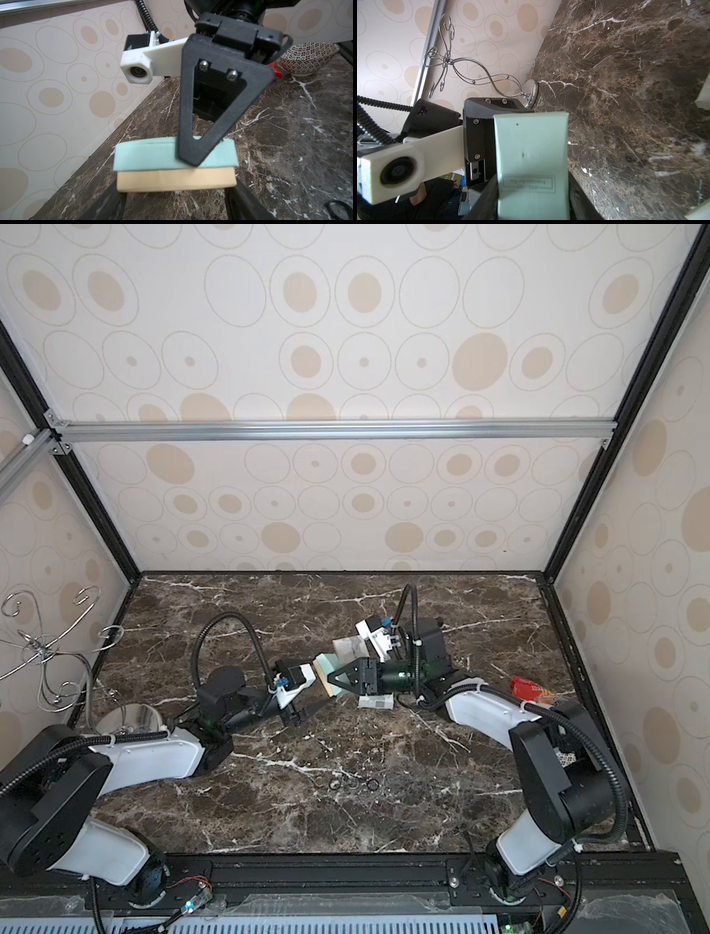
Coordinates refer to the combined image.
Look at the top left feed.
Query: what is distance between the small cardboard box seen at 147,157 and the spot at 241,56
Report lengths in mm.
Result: It comes to 90 mm.
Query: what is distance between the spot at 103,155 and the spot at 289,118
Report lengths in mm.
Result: It comes to 537 mm.
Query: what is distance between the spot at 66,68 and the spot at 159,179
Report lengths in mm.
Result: It comes to 519 mm.
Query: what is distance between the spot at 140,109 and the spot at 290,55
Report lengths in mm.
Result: It comes to 588 mm.
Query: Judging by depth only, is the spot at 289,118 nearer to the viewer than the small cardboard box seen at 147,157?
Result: Nope.
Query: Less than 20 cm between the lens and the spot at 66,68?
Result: Nope.
